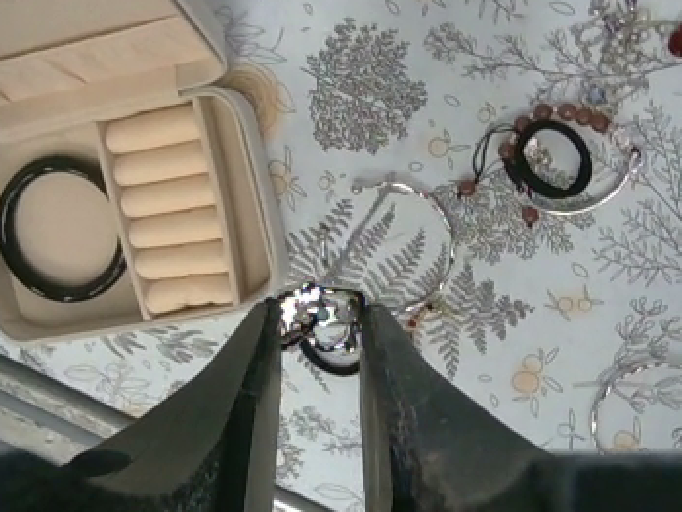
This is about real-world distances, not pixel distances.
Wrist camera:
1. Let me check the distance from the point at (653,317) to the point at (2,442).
My estimate is 356mm.
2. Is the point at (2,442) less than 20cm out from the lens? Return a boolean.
False
